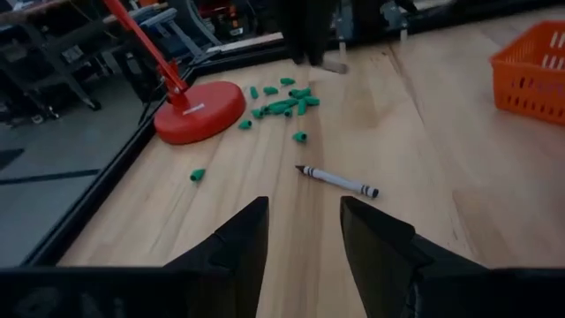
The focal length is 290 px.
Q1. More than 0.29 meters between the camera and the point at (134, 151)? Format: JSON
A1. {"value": true}

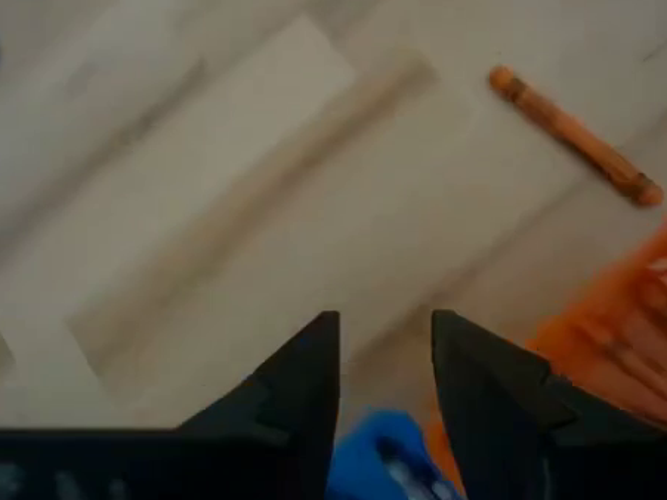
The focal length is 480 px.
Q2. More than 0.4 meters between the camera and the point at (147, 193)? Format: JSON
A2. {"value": false}

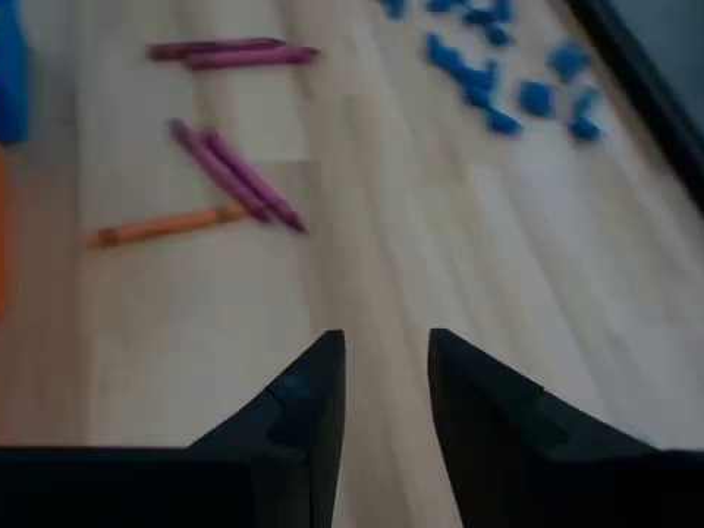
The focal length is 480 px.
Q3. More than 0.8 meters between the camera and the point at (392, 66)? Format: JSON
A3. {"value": false}

